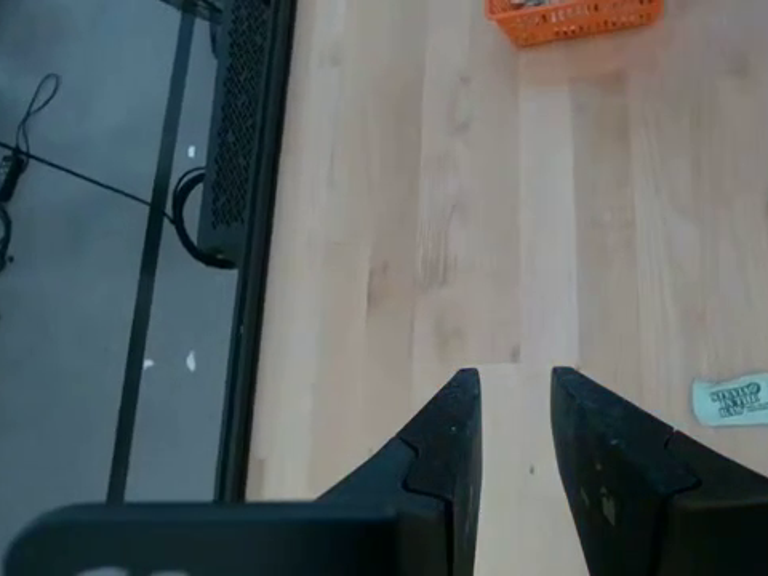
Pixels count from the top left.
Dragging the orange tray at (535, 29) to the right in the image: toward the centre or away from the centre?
away from the centre
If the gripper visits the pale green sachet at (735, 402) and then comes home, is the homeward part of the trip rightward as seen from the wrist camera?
no
